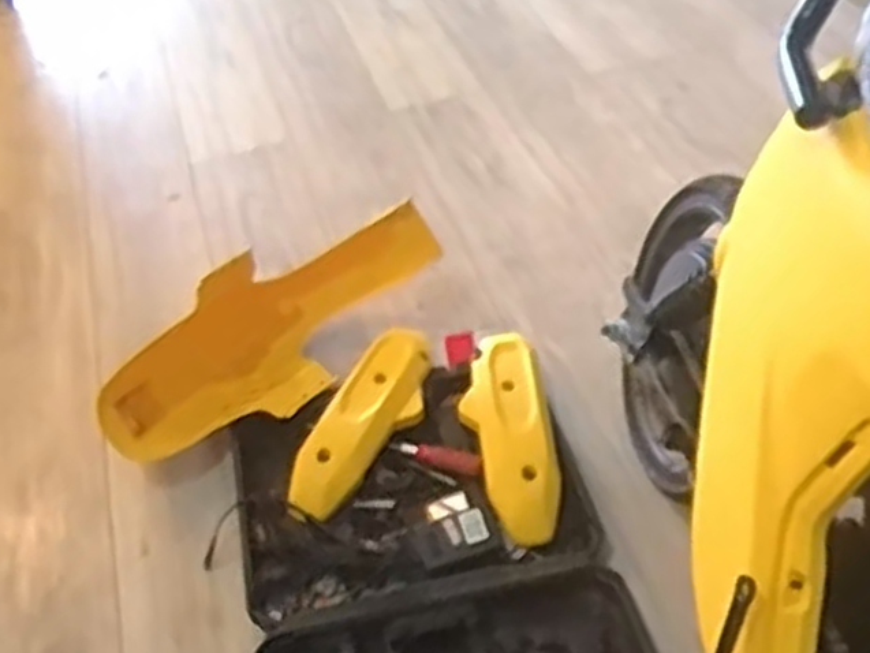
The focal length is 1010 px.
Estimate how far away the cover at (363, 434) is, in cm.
132.4
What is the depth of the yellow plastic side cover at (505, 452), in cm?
128.7
